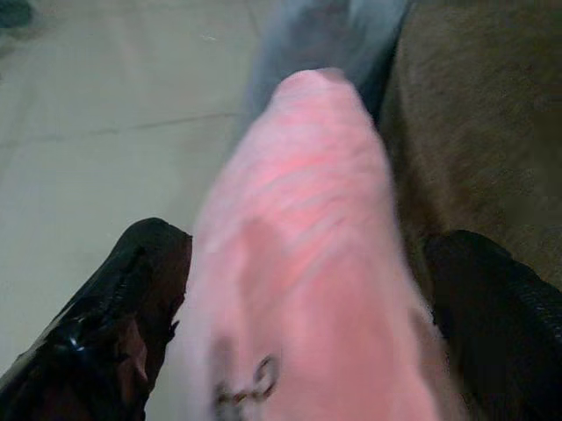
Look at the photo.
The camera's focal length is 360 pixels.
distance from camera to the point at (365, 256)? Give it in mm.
roughly 140 mm
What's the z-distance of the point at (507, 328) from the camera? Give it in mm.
roughly 68 mm
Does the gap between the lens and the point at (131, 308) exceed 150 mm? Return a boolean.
false
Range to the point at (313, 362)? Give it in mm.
roughly 109 mm
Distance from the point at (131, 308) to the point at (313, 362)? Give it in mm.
roughly 64 mm
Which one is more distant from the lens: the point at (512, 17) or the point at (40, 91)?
the point at (40, 91)
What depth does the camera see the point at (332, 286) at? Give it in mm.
roughly 126 mm
